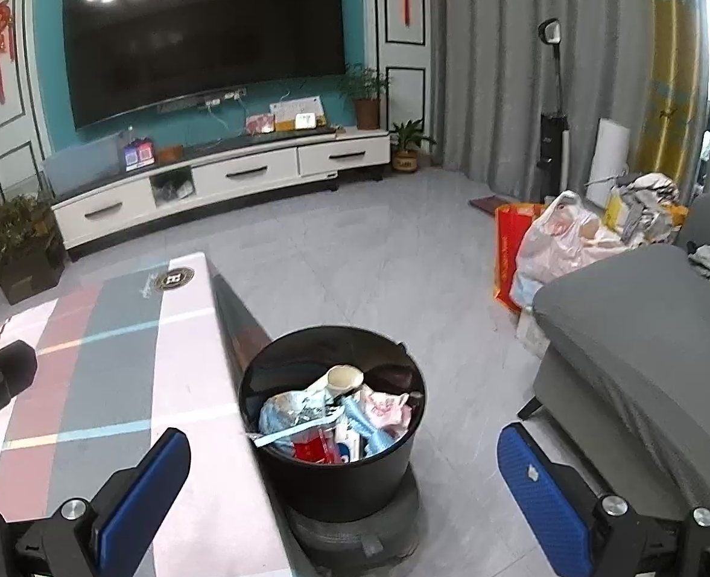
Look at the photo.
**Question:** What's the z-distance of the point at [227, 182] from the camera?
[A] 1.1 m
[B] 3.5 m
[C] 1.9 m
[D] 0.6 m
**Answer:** C

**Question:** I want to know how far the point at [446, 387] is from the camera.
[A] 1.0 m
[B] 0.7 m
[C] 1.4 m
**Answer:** A

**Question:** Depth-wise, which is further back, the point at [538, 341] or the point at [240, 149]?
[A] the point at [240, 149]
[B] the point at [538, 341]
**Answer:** A

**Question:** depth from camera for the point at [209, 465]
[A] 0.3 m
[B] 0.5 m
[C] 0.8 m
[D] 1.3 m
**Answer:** A

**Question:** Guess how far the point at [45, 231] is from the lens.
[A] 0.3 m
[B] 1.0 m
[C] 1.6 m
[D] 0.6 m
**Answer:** C

